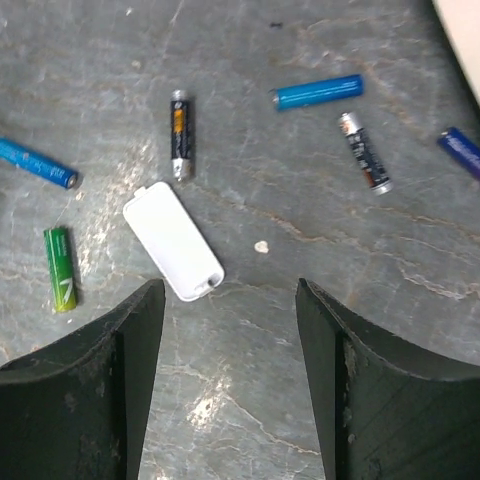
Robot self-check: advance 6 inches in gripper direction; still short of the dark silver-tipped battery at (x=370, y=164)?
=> No.
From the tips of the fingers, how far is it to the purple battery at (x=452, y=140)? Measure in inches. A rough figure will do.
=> 5
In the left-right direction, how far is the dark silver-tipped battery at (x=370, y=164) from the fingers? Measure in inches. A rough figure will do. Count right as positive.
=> +3
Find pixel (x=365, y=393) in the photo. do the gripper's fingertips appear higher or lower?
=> Higher.
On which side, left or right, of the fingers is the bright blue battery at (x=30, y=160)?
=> left
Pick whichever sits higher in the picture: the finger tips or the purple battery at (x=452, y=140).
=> The purple battery at (x=452, y=140).
